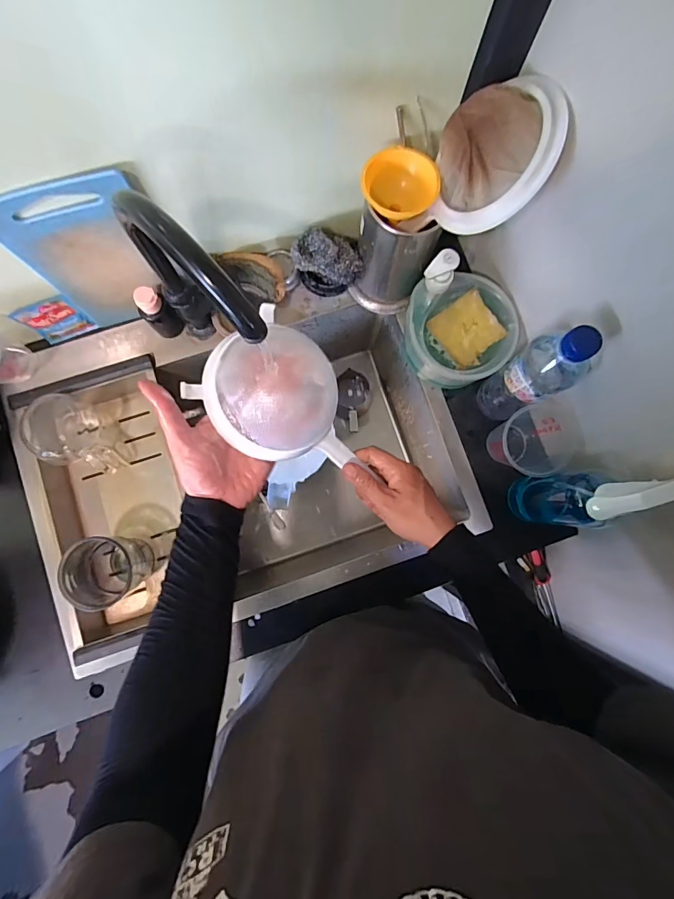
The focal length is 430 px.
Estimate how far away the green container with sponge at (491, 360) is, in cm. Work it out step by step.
Edges: (456, 272), (456, 389)
True size ~ 16.0 cm
Apparent size = 389 - 272 = 117 px
Distance = focal length * true size / apparent size = 430 * 16.0 / 117 = 58.8 cm
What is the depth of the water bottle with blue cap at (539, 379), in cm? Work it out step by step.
Edges: (477, 401), (602, 338)
True size ~ 16.4 cm
Apparent size = sqrt((602 - 477)**2 + (401 - 338)**2) = 140 px
Distance = focal length * true size / apparent size = 430 * 16.4 / 140 = 50.4 cm
